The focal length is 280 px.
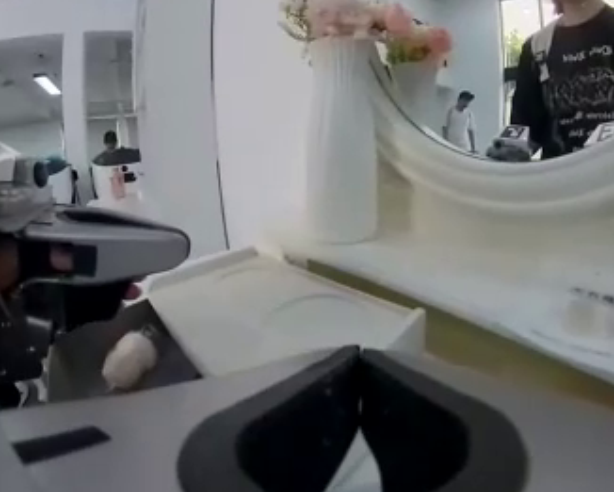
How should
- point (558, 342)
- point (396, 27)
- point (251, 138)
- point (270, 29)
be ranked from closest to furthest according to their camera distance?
point (558, 342) → point (396, 27) → point (270, 29) → point (251, 138)

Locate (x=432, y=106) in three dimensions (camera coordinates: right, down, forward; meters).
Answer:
(0.183, -0.211, 0.368)

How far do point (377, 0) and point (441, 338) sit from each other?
1.207 ft

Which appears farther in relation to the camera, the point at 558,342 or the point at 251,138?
the point at 251,138

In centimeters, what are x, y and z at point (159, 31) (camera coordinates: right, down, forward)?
(-56.4, -73.5, 82.9)

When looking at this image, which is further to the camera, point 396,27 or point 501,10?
point 501,10

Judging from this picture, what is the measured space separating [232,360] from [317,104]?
26.8 centimetres

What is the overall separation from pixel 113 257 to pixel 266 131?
56.4cm

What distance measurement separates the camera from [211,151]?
3.529ft

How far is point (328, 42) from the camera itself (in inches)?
10.42

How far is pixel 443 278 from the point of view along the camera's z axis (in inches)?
9.17

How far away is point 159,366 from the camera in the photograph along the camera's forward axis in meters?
0.269

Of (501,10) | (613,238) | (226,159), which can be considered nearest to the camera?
(613,238)

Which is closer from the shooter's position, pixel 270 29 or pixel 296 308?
pixel 296 308

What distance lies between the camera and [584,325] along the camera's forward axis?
0.131 metres

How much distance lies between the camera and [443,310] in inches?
8.13

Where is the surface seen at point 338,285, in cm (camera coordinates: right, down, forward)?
(2.9, 3.8, 27.1)

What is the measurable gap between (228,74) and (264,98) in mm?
323

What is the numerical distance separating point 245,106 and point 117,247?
70.0 centimetres

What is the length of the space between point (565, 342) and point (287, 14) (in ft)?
1.347

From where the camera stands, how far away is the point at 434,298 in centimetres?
21.1

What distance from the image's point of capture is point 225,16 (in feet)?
2.595

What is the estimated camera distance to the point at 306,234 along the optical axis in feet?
1.243
